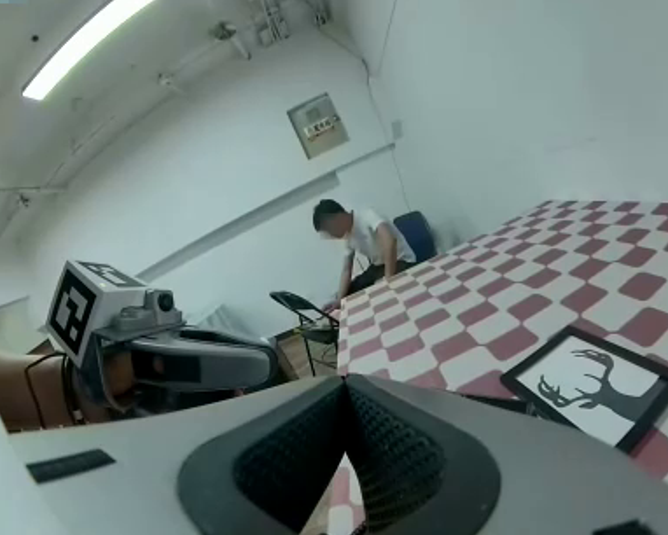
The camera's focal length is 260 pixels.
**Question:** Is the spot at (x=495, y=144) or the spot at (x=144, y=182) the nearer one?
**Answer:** spot at (x=495, y=144)

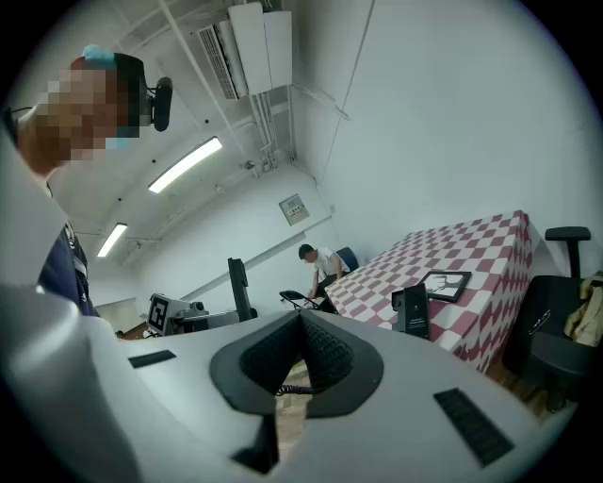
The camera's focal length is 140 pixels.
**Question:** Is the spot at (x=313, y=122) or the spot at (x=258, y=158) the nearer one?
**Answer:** spot at (x=313, y=122)

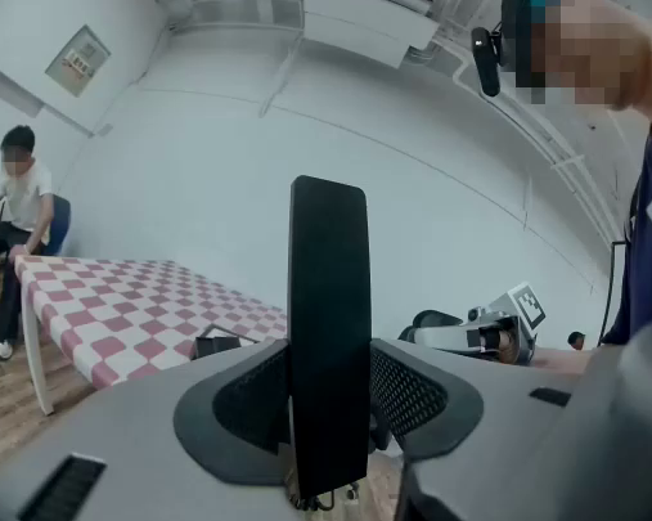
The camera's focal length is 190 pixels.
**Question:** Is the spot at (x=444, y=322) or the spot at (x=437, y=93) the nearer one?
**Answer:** spot at (x=444, y=322)

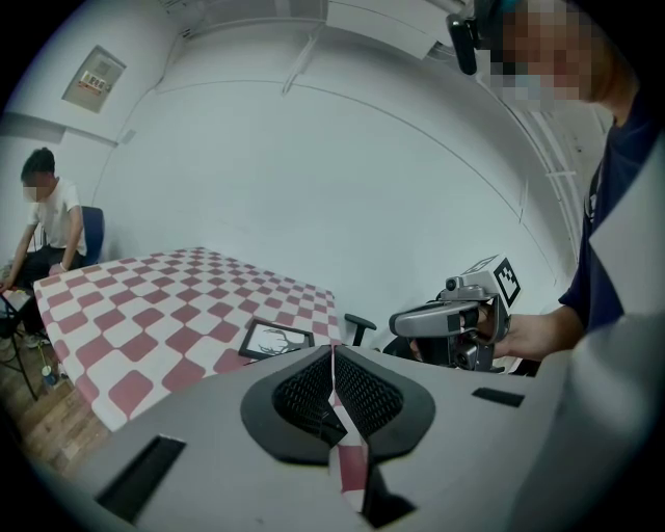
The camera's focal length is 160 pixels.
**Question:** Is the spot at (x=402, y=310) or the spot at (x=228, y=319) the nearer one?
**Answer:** spot at (x=228, y=319)

